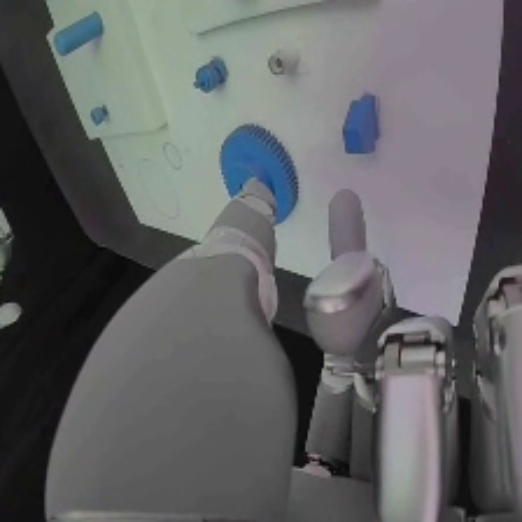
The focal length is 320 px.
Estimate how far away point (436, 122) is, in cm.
14.0
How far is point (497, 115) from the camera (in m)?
0.124
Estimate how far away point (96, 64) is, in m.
0.215
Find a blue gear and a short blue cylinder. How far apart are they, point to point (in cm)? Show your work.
Blue gear: pixel (250, 150), depth ~ 19.6 cm
Short blue cylinder: pixel (92, 26), depth ~ 17.4 cm
Offset in the image plane ~ 14.5 cm
Depth offset = 19.6 - 17.4 = 2.2 cm
Distance = sqrt(offset in the image plane**2 + depth offset**2) = sqrt(14.5**2 + 2.2**2) = 14.7 cm
